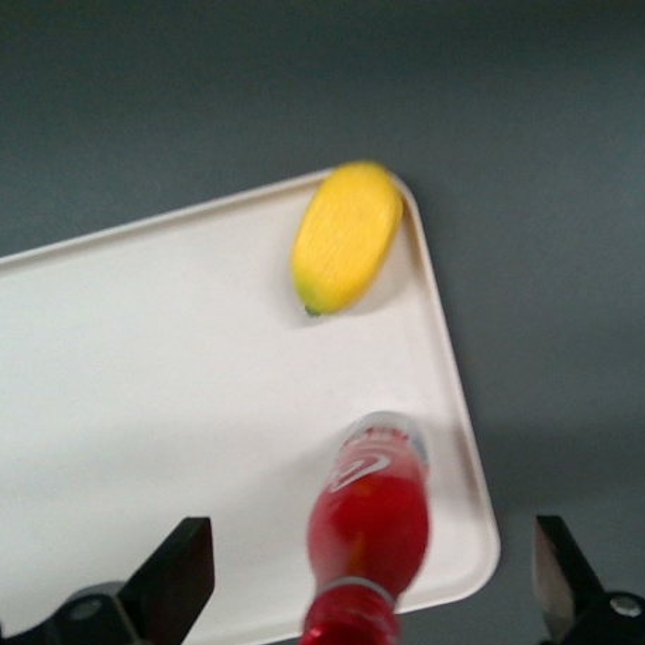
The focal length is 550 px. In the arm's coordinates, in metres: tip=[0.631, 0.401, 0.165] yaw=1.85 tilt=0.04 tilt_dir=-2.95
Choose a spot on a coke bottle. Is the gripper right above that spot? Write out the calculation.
Coke bottle: pixel (366, 544)
Where the gripper would land: (375, 472)
Error right in the picture ≈ -0.002 m
Error up in the picture ≈ -0.013 m
Picture right, in the arm's axes = (cos(yaw), sin(yaw)) = (cos(1.85), sin(1.85)) = (-0.276, 0.961)
Picture up, in the arm's axes = (-sin(yaw), cos(yaw)) = (-0.961, -0.276)
Move = error right × picture right + error up × picture up = -0.002 × (-0.276, 0.961) + (-0.013) × (-0.961, -0.276) = (0.013, 0.002) m
New position = tip + move = (0.631, 0.401) + (0.013, 0.002) = (0.644, 0.403) m
Length of the move = √(0.013² + 0.002²) = 0.013 m
Lined up (within 0.02 m)? 0.013 < 0.02, so yes
